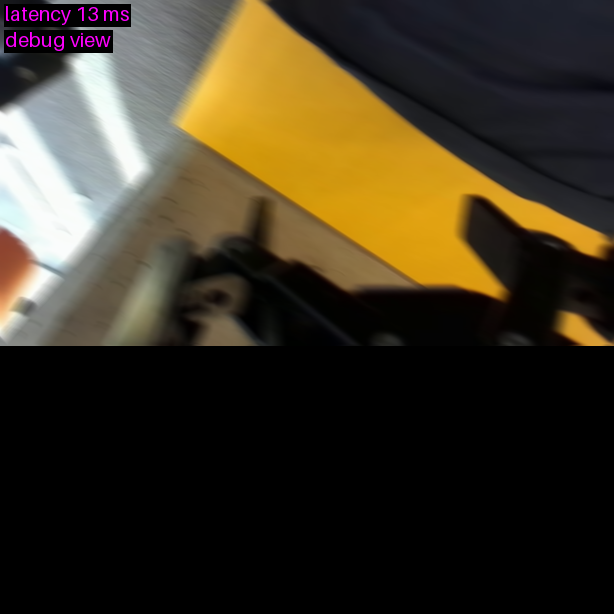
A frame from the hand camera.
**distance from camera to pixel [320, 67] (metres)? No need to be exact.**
0.30 meters or so.

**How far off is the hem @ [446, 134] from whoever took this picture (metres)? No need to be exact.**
About 0.29 meters from the camera.

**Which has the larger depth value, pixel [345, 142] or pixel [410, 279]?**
I think pixel [410, 279].

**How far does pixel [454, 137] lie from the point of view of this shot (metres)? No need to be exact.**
0.30 meters or so.

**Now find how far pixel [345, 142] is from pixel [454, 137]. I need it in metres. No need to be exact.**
Straight line: 0.10 meters.

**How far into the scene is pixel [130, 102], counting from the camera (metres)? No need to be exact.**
That's 1.31 meters.

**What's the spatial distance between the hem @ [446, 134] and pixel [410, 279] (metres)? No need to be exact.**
0.23 meters or so.

